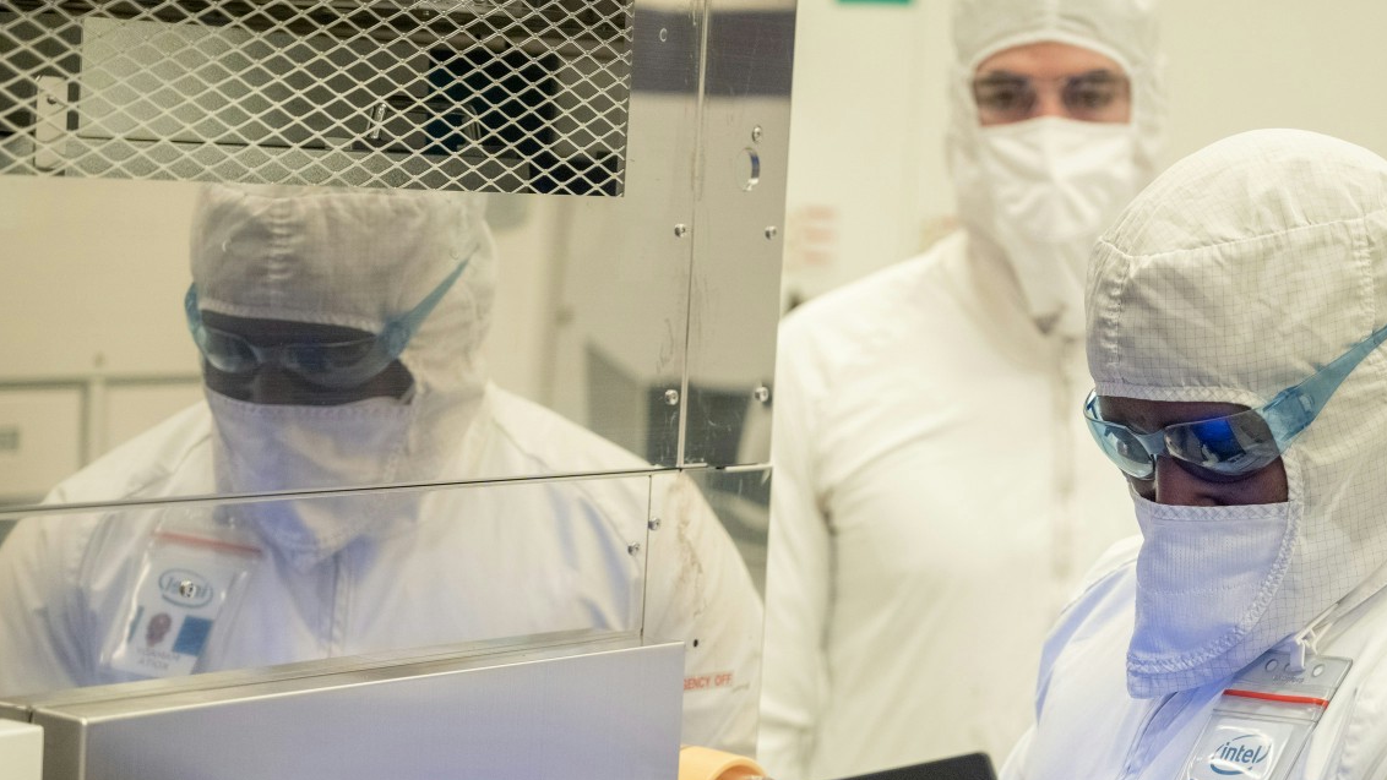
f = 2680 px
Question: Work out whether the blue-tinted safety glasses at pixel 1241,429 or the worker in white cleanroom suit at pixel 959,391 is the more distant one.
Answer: The worker in white cleanroom suit

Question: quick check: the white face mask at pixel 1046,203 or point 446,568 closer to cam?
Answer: Point 446,568

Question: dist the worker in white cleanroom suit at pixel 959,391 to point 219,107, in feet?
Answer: 3.5 feet

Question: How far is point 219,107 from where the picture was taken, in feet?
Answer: 3.2 feet

